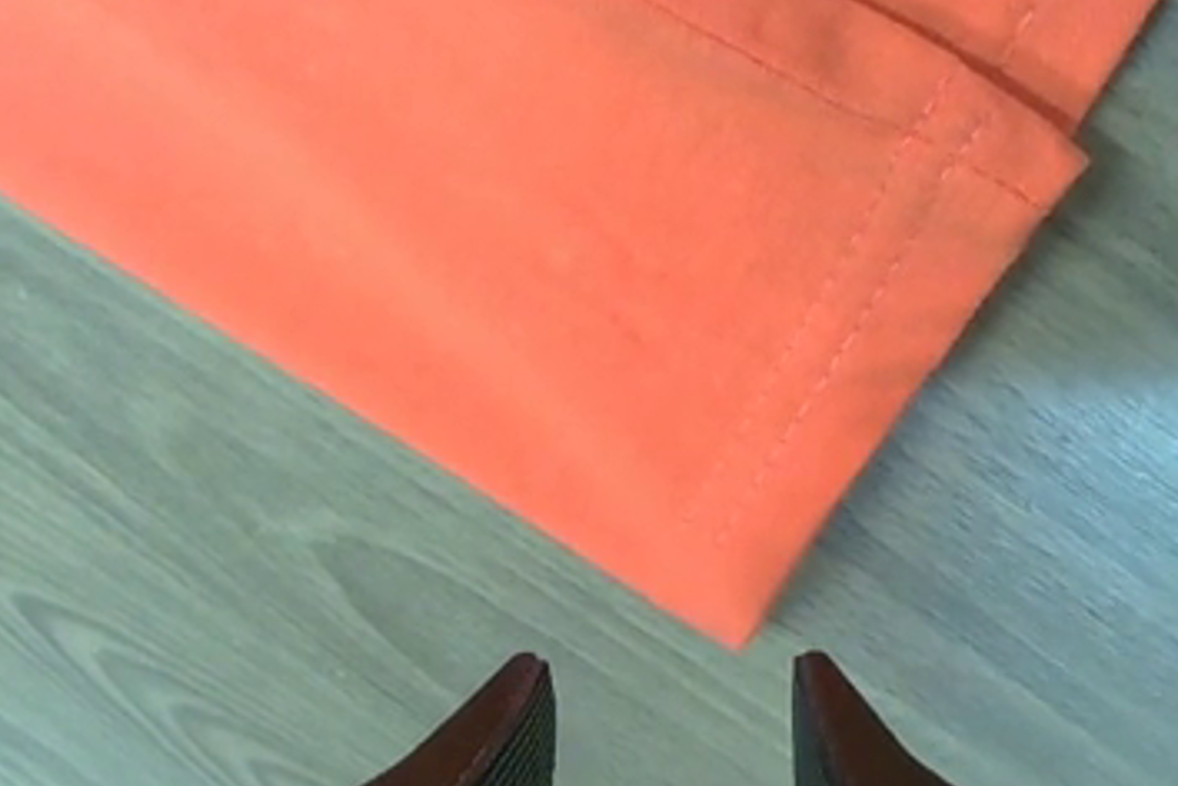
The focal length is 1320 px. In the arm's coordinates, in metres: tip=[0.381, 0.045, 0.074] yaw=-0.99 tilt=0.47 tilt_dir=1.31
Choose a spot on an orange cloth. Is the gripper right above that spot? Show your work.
Orange cloth: pixel (593, 78)
Where the gripper would land: (789, 480)
Error right in the picture: about -0.026 m
Error up in the picture: about 0.054 m
Picture right, in the arm's axes = (cos(yaw), sin(yaw)) = (cos(-0.99), sin(-0.99)) = (0.549, -0.836)
Picture up, in the arm's axes = (-sin(yaw), cos(yaw)) = (0.836, 0.549)
Move = error right * picture right + error up * picture up = -0.026 * (0.549, -0.836) + 0.054 * (0.836, 0.549) = (0.031, 0.051) m
Target = tip + move = (0.381, 0.045) + (0.031, 0.051) = (0.412, 0.096) m
Length of the move = sqrt(0.031^2 + 0.051^2) = 0.060 m
Lined up (within 0.02 m)? 0.060 >= 0.02, so no
